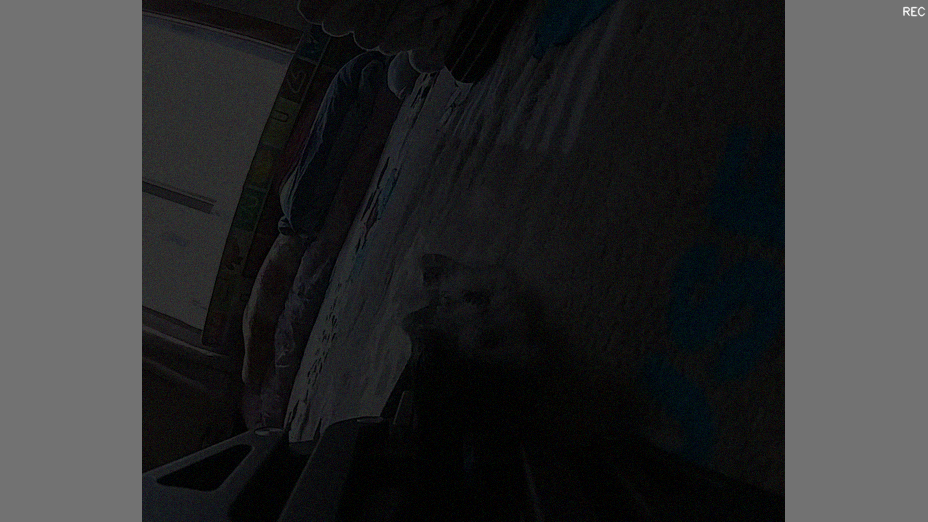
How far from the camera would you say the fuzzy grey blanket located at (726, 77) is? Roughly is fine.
Its depth is about 9 centimetres.
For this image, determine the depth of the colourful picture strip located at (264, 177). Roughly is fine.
Maybe 155 centimetres.
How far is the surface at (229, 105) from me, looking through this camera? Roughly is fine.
The depth is 159 centimetres.
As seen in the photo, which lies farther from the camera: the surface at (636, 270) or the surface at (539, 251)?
That's the surface at (539, 251).
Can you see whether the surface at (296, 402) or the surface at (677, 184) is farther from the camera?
My answer is the surface at (296, 402).
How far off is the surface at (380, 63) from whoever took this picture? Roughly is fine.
It's roughly 114 centimetres from the lens.
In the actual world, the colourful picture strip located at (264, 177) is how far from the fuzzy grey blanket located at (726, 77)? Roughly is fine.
~167 centimetres
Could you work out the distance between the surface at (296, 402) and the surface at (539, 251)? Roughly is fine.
I'd say 105 centimetres.
